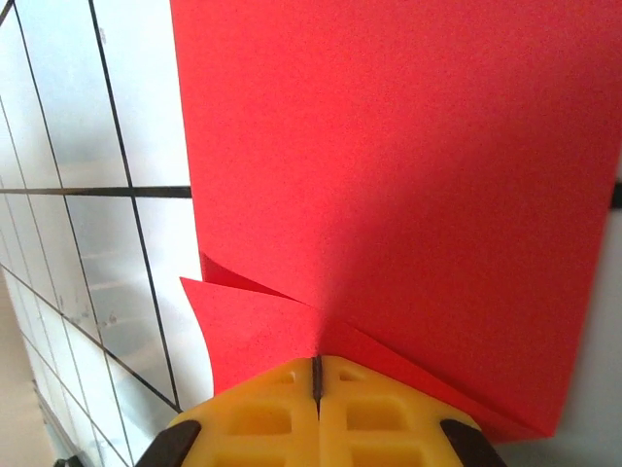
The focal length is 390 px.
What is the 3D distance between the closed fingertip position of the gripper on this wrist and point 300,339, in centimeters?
1.1

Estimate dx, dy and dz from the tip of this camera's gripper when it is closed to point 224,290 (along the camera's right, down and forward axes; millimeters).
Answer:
(-29, -18, 27)

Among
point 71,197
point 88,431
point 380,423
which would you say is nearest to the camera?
point 380,423

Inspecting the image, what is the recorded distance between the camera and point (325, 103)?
0.247 feet

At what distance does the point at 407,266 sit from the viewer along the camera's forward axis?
0.235 ft

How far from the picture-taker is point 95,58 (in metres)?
0.14

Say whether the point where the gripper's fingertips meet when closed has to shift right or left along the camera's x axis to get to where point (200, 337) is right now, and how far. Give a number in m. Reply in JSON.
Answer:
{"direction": "left", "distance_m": 0.042}

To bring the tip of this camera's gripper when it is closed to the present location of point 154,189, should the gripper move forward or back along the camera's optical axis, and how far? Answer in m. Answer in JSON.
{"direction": "forward", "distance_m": 0.044}

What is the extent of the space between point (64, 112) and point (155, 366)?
0.13 metres

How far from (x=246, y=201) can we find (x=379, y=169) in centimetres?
4.3

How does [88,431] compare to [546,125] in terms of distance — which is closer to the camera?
[546,125]

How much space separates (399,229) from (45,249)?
1.028 ft

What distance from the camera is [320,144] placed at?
79 mm

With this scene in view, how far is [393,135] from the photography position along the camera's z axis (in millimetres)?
67

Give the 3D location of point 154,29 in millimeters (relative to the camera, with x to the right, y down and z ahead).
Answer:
(-46, -61, 111)

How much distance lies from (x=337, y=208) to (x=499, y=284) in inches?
1.33

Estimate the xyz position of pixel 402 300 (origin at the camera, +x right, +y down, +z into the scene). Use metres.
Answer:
(0.018, 0.012, 0.074)

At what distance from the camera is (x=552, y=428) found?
6.1 centimetres

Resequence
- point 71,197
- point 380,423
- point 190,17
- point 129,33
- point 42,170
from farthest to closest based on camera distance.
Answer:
point 42,170
point 71,197
point 129,33
point 190,17
point 380,423

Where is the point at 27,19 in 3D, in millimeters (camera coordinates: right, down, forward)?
(-140, -107, 188)

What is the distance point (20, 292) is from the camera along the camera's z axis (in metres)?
0.45

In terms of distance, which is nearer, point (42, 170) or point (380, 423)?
point (380, 423)

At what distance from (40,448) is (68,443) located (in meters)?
0.20

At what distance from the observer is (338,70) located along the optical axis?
7.2 centimetres

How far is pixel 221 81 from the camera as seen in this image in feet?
0.31

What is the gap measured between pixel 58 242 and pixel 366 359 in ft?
0.83
